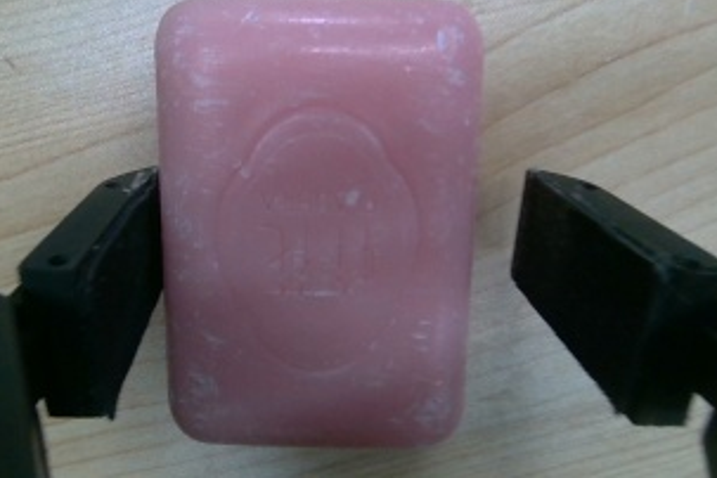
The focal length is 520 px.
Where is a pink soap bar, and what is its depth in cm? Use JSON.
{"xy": [318, 88], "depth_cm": 8.1}
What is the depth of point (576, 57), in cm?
10.6
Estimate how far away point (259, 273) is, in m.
0.09
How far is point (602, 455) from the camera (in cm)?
11.8
